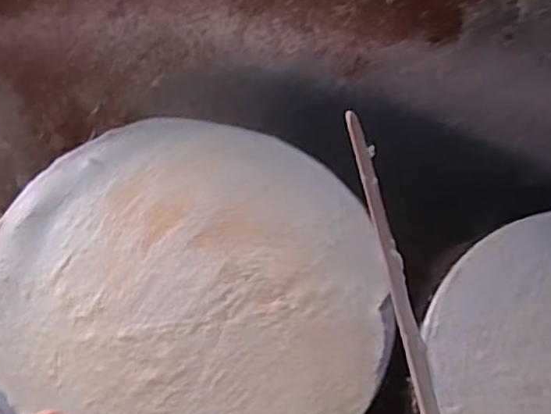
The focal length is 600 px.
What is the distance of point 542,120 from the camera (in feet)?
2.364

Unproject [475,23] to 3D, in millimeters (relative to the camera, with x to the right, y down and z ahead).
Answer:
(193, -179, 635)

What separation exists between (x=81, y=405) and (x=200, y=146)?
11.20 inches

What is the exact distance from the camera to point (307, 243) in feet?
1.876

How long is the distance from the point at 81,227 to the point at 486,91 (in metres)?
0.464

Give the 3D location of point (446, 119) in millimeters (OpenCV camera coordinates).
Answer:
(198, -102, 751)

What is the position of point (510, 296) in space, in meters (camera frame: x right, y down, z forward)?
(0.206, 0.081, 0.559)

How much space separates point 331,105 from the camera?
803 mm

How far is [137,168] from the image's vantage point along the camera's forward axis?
0.605 meters

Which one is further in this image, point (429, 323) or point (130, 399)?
point (429, 323)

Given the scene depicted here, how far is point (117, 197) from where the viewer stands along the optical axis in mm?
586

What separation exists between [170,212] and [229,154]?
9.3cm

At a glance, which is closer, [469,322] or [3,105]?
[469,322]

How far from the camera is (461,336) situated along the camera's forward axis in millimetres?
536

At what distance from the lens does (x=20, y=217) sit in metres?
0.563

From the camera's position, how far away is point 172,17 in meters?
0.712

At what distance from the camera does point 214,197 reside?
590 mm

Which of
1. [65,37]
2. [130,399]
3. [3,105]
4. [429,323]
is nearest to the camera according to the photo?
[130,399]

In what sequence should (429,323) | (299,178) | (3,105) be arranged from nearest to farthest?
(429,323) → (299,178) → (3,105)

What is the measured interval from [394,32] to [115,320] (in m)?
0.419

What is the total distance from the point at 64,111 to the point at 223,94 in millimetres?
233

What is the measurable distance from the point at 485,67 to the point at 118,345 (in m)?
0.478

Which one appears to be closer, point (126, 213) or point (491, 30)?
point (126, 213)
